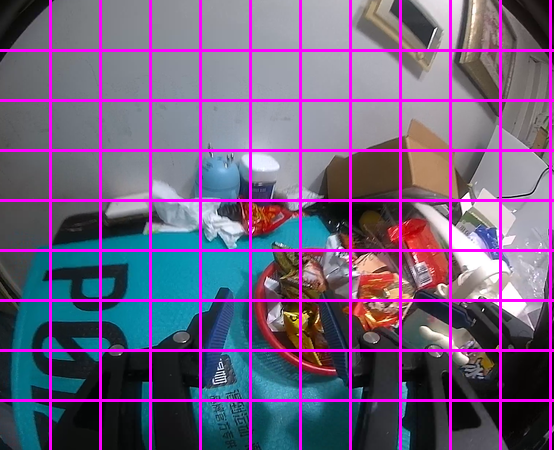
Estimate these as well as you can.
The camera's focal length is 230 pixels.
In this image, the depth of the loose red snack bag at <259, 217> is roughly 381 mm.
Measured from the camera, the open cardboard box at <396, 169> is 334 mm away.
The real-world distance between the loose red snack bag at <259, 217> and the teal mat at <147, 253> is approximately 198 mm.
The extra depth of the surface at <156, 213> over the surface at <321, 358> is 155 mm.
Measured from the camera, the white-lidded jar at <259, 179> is 403 mm away.
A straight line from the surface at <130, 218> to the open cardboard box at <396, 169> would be 476 mm long.
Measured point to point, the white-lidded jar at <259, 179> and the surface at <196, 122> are 157 mm apart.
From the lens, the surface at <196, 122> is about 352 mm away.
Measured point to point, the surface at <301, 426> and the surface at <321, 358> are 89 mm apart.
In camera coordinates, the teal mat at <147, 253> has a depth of 312 mm.
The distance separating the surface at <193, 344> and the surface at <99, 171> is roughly 428 mm.
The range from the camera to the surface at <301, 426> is 174 mm.
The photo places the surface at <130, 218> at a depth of 349 mm.
